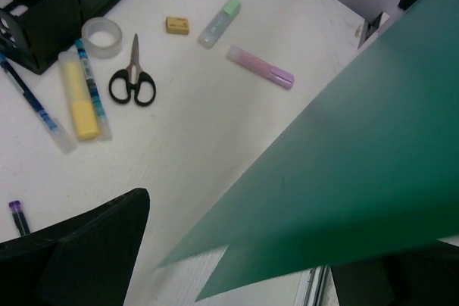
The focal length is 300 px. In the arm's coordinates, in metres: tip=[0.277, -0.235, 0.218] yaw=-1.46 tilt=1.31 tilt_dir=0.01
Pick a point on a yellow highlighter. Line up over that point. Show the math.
Yellow highlighter: pixel (71, 68)
Where the gripper would land: (173, 248)
Error right in the picture ≈ -0.144 m
Error up in the picture ≈ 0.201 m
Picture right, in the arm's axes = (cos(yaw), sin(yaw)) = (cos(-1.46), sin(-1.46)) = (0.111, -0.994)
Picture up, in the arm's axes = (-sin(yaw), cos(yaw)) = (0.994, 0.111)
Move = error right × picture right + error up × picture up = -0.144 × (0.111, -0.994) + 0.201 × (0.994, 0.111) = (0.184, 0.165) m
New position = tip + move = (0.277, -0.235) + (0.184, 0.165) = (0.461, -0.070) m
Distance to move = √(0.184² + 0.165²) = 0.247 m
Lined up already (within 0.02 m)? 0.247 ≥ 0.02, so no
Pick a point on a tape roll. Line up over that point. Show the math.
Tape roll: pixel (96, 24)
Where the gripper would land: (173, 248)
Error right in the picture ≈ -0.128 m
Error up in the picture ≈ 0.275 m
Picture right, in the arm's axes = (cos(yaw), sin(yaw)) = (cos(-1.46), sin(-1.46)) = (0.111, -0.994)
Picture up, in the arm's axes = (-sin(yaw), cos(yaw)) = (0.994, 0.111)
Move = error right × picture right + error up × picture up = -0.128 × (0.111, -0.994) + 0.275 × (0.994, 0.111) = (0.259, 0.158) m
New position = tip + move = (0.277, -0.235) + (0.259, 0.158) = (0.536, -0.077) m
Distance to move = √(0.259² + 0.158²) = 0.303 m
Lined up already (within 0.02 m)? 0.303 ≥ 0.02, so no
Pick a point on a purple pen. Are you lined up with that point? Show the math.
Purple pen: pixel (278, 76)
Where the gripper would land: (173, 248)
Error right in the picture ≈ 0.138 m
Error up in the picture ≈ 0.272 m
Picture right, in the arm's axes = (cos(yaw), sin(yaw)) = (cos(-1.46), sin(-1.46)) = (0.111, -0.994)
Picture up, in the arm's axes = (-sin(yaw), cos(yaw)) = (0.994, 0.111)
Move = error right × picture right + error up × picture up = 0.138 × (0.111, -0.994) + 0.272 × (0.994, 0.111) = (0.286, -0.107) m
New position = tip + move = (0.277, -0.235) + (0.286, -0.107) = (0.563, -0.342) m
Distance to move = √(0.286² + (-0.107)²) = 0.305 m
Lined up (within 0.02 m)? 0.305 ≥ 0.02, so no
